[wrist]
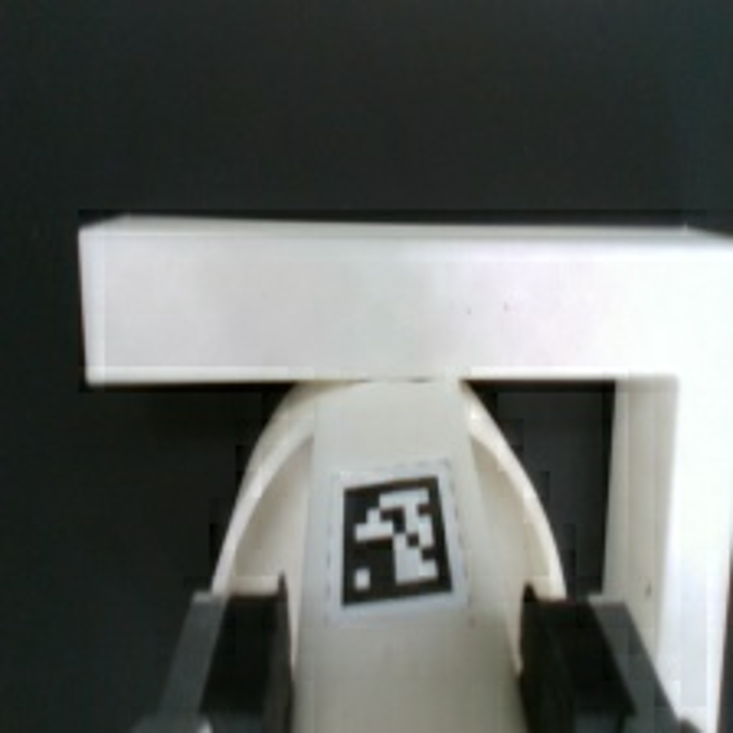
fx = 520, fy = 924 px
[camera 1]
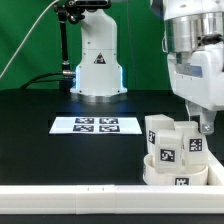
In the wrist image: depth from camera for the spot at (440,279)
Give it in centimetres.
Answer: 13.1 cm
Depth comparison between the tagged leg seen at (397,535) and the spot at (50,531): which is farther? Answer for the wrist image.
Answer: the spot at (50,531)
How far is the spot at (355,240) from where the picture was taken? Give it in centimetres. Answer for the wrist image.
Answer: 12.8 cm
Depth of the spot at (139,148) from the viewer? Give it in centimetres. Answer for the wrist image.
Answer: 14.9 cm
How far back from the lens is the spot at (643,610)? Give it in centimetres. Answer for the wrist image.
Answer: 15.6 cm
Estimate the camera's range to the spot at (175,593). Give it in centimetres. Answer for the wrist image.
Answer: 16.5 cm
